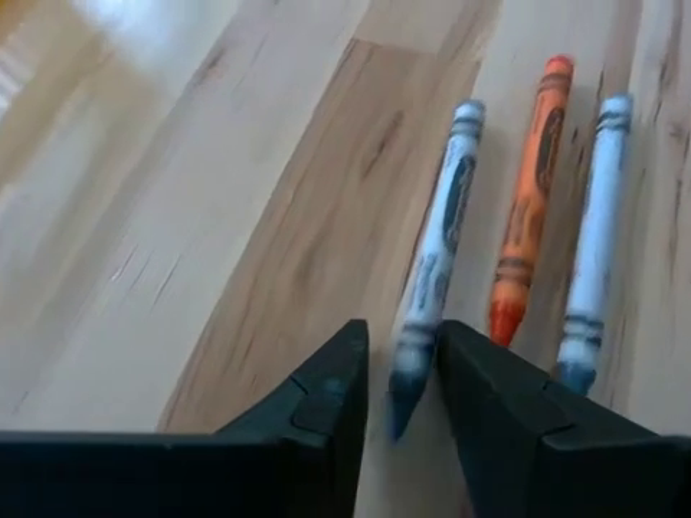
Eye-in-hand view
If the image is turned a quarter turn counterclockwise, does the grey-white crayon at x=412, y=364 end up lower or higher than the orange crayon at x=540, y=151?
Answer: lower
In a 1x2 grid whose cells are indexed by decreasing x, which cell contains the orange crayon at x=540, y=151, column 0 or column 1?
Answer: column 0
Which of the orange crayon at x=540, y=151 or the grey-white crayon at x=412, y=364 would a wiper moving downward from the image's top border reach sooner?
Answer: the orange crayon
